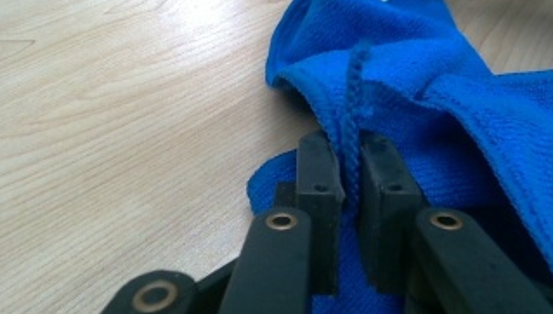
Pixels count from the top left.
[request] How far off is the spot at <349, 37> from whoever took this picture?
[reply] 173 millimeters
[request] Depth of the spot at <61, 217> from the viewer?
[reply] 144 millimeters
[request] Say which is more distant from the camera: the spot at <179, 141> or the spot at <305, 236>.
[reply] The spot at <179, 141>
